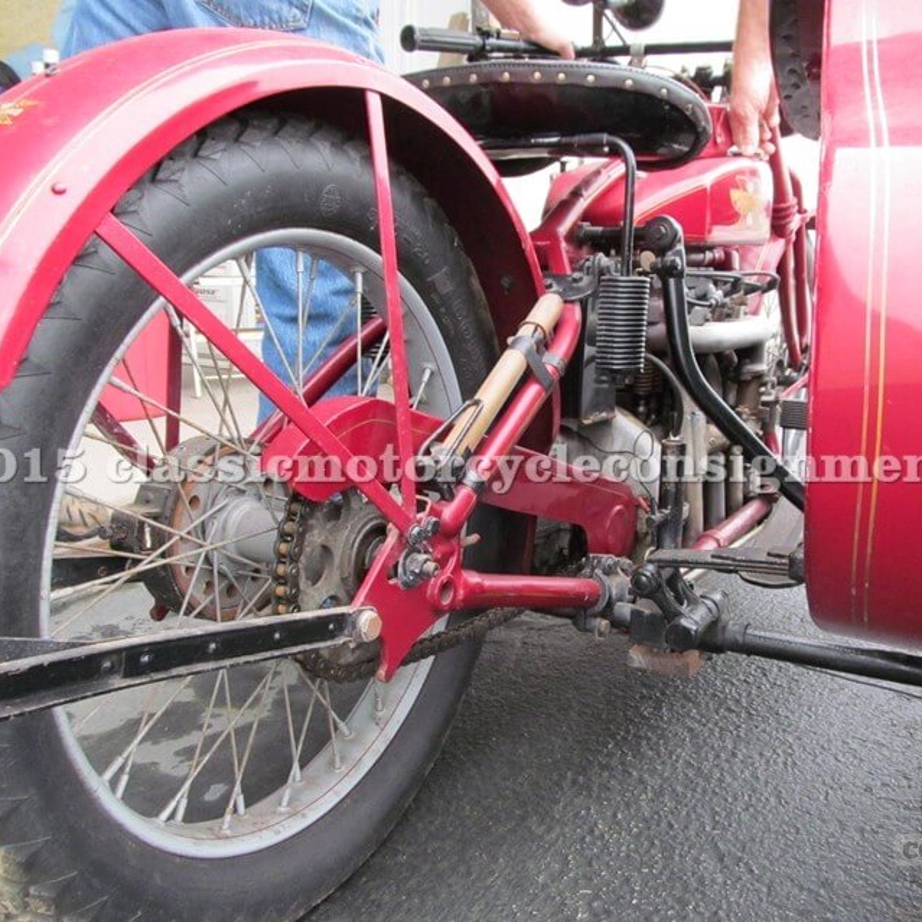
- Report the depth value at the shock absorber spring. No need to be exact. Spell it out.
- One hundred fifteen centimetres.
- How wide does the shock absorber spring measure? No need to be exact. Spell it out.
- Four centimetres.
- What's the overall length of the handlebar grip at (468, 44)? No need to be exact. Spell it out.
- Fifteen centimetres.
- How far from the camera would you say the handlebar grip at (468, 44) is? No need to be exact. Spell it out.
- One hundred eighteen centimetres.
